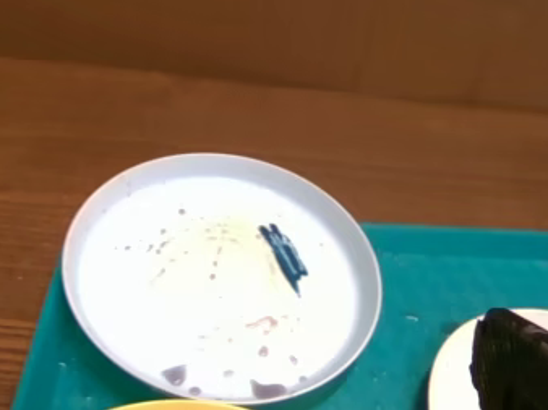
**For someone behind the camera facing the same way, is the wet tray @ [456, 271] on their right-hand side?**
yes

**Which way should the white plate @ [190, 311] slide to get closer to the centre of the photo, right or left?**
right

